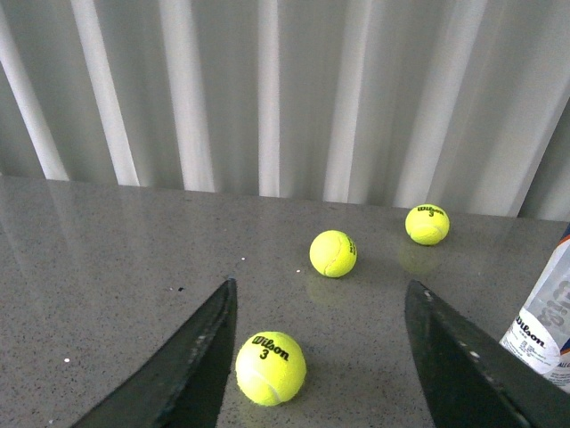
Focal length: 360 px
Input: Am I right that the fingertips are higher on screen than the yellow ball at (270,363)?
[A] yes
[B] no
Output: A
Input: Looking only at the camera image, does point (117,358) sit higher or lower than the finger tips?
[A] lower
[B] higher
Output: A
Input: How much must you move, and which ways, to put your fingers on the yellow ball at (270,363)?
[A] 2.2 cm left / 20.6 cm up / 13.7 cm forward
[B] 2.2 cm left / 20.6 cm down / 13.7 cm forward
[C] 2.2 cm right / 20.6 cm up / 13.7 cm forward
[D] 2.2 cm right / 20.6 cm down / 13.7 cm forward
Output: B
